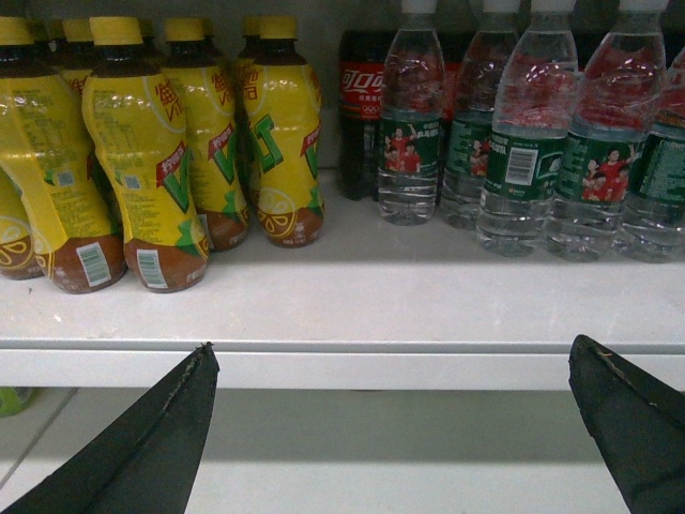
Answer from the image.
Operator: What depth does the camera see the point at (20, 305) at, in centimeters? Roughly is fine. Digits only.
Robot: 35
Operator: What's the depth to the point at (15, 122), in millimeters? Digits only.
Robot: 285
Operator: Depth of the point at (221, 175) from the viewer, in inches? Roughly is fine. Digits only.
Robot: 15
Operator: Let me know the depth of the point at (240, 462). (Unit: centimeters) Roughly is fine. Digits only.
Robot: 51
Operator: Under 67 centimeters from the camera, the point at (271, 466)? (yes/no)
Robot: Yes.
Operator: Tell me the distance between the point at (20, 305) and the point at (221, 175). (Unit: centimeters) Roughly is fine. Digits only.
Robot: 20
